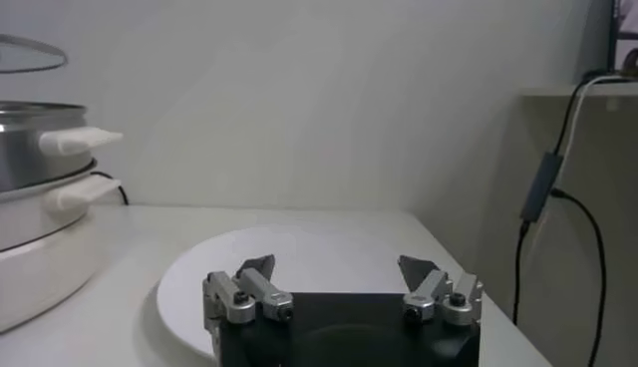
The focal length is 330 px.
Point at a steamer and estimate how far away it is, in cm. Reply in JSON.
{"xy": [35, 150], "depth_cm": 32.4}
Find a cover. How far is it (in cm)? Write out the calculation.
Pixel: (30, 51)
Edges: (33, 40), (33, 71)
Size in the image = 71 - 40 = 31 px
Actual size: about 5.7 cm
Depth = focal length * actual size / size in the image = 330 * 5.7 / 31 = 60.7 cm
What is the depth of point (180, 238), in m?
0.560
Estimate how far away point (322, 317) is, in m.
0.145
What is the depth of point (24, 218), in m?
0.325
